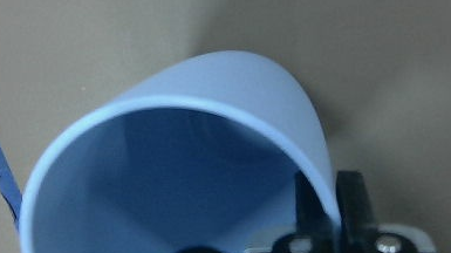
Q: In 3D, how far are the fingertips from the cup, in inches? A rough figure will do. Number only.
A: 3
